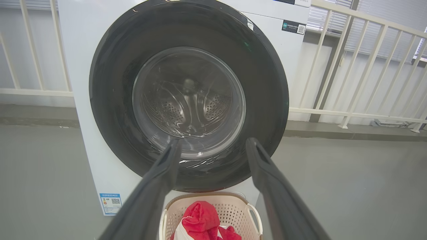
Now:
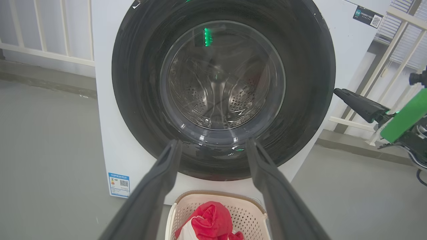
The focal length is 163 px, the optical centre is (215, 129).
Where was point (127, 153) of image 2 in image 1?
[114, 172]
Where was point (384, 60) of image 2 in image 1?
[339, 51]
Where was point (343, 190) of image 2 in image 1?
[322, 173]
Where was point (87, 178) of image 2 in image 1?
[79, 204]
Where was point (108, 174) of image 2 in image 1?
[100, 194]
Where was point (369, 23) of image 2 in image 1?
[296, 32]
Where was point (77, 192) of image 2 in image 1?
[71, 219]
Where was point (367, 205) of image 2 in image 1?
[345, 182]
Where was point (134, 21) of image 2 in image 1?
[103, 58]
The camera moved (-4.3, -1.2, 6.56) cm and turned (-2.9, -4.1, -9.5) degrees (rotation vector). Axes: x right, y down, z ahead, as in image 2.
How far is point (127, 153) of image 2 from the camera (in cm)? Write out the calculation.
Match in image 1: (114, 172)
Lens distortion: small
With the camera's turn undone = (114, 172) rotated by (2.9, 4.1, 9.5) degrees = (126, 146)
Shift in y = 146 − 153 = -7 px, too small to triangulate
Depth ≈ 47.9 cm
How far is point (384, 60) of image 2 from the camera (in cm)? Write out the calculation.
Match in image 1: (339, 51)
Lens distortion: too large to triangulate
Depth ≈ 123.1 cm
